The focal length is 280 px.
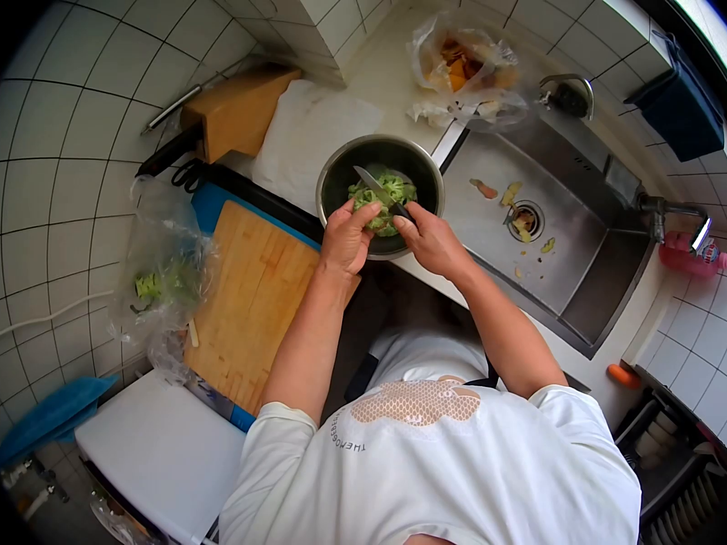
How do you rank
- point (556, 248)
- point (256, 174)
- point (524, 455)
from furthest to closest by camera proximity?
point (556, 248), point (256, 174), point (524, 455)

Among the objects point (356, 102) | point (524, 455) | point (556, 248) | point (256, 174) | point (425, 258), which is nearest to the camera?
point (524, 455)

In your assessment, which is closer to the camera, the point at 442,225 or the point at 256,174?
the point at 442,225

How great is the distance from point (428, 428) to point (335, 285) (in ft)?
0.681

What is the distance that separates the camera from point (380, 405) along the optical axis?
0.903ft

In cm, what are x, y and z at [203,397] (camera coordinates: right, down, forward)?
(-44.6, 33.6, 62.4)

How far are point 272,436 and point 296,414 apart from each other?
4.4 centimetres

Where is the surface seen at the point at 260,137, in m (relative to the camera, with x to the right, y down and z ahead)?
(-0.208, -0.270, 0.486)

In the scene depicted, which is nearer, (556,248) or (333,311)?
(333,311)

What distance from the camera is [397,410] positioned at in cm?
26.6

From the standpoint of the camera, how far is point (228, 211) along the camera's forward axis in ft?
1.644

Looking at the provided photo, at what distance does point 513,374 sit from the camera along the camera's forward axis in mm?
304

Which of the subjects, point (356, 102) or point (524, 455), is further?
point (356, 102)

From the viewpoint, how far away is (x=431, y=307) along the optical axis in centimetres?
106.1

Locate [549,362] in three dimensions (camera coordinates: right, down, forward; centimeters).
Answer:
(24.0, 11.5, 29.0)

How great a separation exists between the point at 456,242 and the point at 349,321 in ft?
2.968

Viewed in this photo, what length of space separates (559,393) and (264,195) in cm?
59.2

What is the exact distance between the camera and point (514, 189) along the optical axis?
2.019 ft

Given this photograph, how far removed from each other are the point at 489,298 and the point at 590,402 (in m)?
0.195

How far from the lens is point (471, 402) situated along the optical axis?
0.837 feet

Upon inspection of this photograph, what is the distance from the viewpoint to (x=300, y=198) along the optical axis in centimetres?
52.7

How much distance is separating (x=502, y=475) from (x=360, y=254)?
0.320 meters

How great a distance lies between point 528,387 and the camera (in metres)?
0.290
